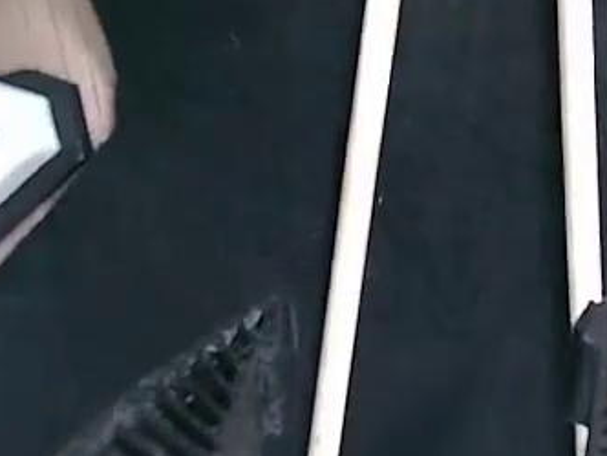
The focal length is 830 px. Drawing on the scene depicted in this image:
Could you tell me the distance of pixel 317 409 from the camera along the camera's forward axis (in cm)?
15.4

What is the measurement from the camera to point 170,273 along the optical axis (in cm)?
15.1

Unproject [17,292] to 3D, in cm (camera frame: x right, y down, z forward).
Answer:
(-5.1, 1.1, 15.2)

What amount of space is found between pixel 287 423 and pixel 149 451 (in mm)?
59

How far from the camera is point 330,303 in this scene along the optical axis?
0.497 feet

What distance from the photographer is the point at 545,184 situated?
14.7 centimetres

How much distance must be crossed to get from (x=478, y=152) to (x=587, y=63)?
2.4 centimetres

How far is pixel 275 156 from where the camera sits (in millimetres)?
147

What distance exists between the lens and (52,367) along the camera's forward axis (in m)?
0.154

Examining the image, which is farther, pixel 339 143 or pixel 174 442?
pixel 339 143

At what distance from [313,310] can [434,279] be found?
2.3cm

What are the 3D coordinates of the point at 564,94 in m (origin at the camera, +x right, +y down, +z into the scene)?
(0.046, -0.023, 0.143)

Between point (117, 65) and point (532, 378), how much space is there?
94 mm

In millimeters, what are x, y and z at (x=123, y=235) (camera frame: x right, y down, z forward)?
(-32, 1, 150)

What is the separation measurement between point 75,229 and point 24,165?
0.016 meters

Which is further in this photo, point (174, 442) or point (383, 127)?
point (383, 127)

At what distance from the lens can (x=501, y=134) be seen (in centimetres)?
14.6

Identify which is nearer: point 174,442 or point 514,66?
point 174,442

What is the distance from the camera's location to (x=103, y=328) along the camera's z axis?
0.502 ft

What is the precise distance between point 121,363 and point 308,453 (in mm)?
38

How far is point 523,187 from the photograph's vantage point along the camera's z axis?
147mm
